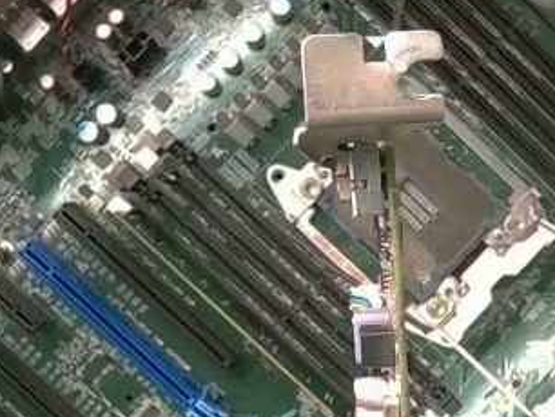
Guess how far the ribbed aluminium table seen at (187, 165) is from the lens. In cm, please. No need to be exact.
No ribbed aluminium table in this image
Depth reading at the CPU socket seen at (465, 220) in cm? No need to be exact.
28 centimeters
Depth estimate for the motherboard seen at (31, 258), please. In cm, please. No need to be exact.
28 centimeters
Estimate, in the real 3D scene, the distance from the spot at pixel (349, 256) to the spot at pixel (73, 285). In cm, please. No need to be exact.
11 centimeters
